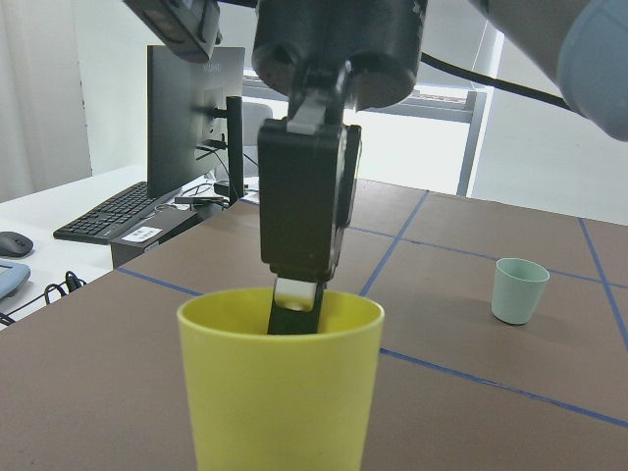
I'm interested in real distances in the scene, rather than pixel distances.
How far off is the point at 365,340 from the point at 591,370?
557 mm

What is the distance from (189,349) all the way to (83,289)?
23.36 inches

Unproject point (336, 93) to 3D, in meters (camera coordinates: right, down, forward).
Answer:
(0.010, -0.062, 0.197)

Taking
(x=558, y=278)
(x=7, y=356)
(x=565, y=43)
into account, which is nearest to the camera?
(x=565, y=43)

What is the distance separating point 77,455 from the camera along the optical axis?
1.435ft

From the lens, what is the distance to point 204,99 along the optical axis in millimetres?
1142

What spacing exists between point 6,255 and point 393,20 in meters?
1.069

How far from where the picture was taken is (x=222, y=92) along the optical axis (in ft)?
4.021

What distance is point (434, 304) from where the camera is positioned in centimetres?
74.7

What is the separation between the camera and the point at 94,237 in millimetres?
1056

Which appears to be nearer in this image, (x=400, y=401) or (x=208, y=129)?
(x=400, y=401)

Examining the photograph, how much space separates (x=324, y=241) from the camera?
0.692 feet

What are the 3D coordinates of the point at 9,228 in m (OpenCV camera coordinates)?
(-0.749, -0.023, 1.115)

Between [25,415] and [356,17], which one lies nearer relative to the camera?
[356,17]

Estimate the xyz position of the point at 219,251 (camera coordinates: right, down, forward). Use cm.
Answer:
(-18.0, 2.7, 86.7)

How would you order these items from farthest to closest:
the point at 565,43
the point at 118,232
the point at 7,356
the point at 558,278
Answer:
the point at 118,232
the point at 558,278
the point at 7,356
the point at 565,43

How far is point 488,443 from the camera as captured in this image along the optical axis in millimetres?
489

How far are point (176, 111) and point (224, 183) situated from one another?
30.2cm

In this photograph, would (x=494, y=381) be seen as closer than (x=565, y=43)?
No

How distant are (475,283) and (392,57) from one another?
0.699 m

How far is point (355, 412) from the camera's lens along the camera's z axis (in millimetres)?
219

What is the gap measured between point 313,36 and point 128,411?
45.1 cm

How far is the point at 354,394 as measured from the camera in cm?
21.4
